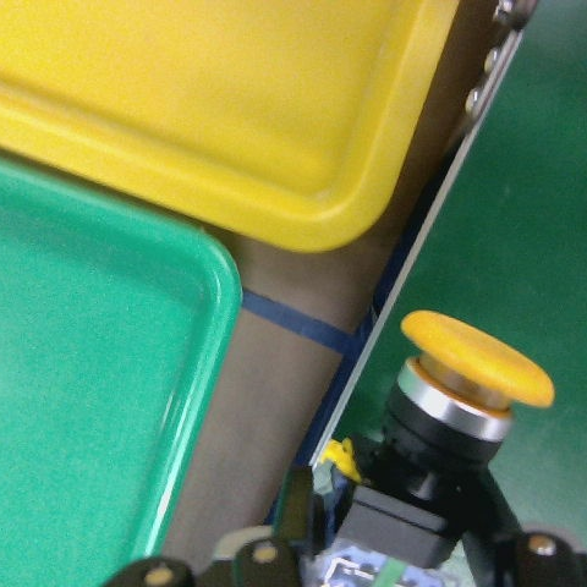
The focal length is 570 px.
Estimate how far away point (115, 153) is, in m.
0.23
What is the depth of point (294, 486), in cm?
13.8
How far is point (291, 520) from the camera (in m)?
0.12
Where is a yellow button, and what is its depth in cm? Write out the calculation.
Location: (461, 347)
Edge pixels: (404, 320), (553, 394)
Apparent size = √((553 − 404)² + (394 − 320)²) = 166 px
Physical size ≈ 4.2 cm
Distance = focal length × physical size / apparent size = 570 × 4.2 / 166 = 14.4 cm
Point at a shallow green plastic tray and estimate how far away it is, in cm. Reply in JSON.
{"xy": [94, 305], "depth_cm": 25.8}
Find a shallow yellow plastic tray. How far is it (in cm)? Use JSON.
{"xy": [261, 119], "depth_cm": 25.3}
